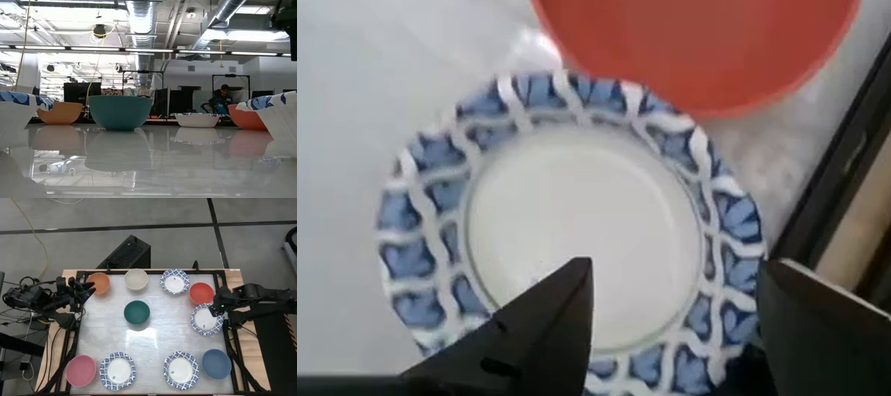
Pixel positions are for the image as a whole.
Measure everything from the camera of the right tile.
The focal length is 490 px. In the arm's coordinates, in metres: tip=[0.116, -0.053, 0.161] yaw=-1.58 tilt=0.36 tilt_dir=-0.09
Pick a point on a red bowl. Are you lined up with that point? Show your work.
Red bowl: at (693, 8)
Spot straight below the gripper: (636, 226)
Offset right in the image: about 0.032 m
Offset up in the image: about 0.127 m
Image right, in the arm's axes = (cos(yaw), sin(yaw)) = (cos(-1.58), sin(-1.58)) = (-0.009, -1.000)
Image up, in the arm's axes = (-sin(yaw), cos(yaw)) = (1.000, -0.009)
Move = offset right * image right + offset up * image up = 0.032 * (-0.009, -1.000) + 0.127 * (1.000, -0.009) = (0.127, -0.033) m
Target = tip + move = (0.116, -0.053) + (0.127, -0.033) = (0.243, -0.086) m
Distance to move = sqrt(0.127^2 + (-0.033)^2) = 0.131 m
Lined up (within 0.02 m)? 0.131 >= 0.02, so no
